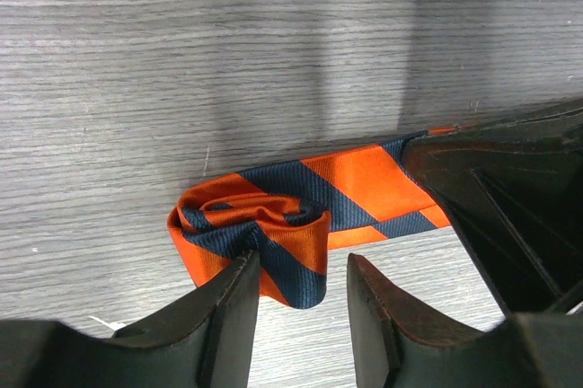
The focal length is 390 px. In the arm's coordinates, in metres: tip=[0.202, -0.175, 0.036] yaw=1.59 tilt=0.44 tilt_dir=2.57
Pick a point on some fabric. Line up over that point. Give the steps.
Fabric: pixel (298, 207)
Going straight down, the gripper lands at: (301, 260)
Offset right in the picture ≈ 0.000 m
Offset up in the picture ≈ 0.019 m
Picture right, in the arm's axes = (cos(yaw), sin(yaw)) = (cos(1.59), sin(1.59)) = (-0.019, 1.000)
Picture up, in the arm's axes = (-sin(yaw), cos(yaw)) = (-1.000, -0.019)
Move = offset right × picture right + offset up × picture up = 0.000 × (-0.019, 1.000) + 0.019 × (-1.000, -0.019) = (-0.019, 0.000) m
New position = tip + move = (0.202, -0.175) + (-0.019, 0.000) = (0.183, -0.175) m
Length of the move = √((-0.019)² + 0.000²) = 0.019 m
Already lined up (within 0.02 m)? 0.019 < 0.02, so yes
